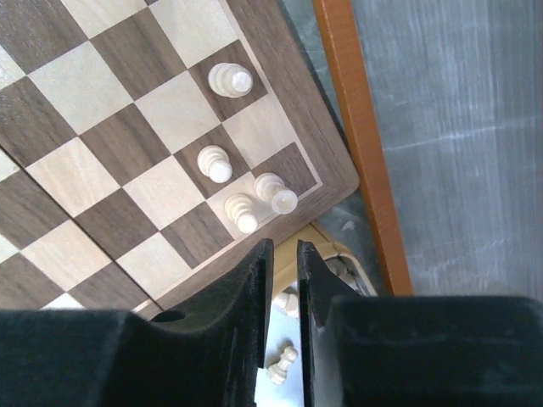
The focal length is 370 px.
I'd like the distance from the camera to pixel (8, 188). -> In this image, the depth of pixel (8, 188) is roughly 17.8 cm.
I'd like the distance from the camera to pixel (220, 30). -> In this image, the depth of pixel (220, 30) is roughly 18.0 cm.
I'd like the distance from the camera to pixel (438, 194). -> In this image, the depth of pixel (438, 194) is roughly 28.7 cm.
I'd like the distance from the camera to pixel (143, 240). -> In this image, the depth of pixel (143, 240) is roughly 20.4 cm.
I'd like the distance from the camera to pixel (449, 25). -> In this image, the depth of pixel (449, 25) is roughly 24.0 cm.
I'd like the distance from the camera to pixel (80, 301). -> In this image, the depth of pixel (80, 301) is roughly 20.6 cm.
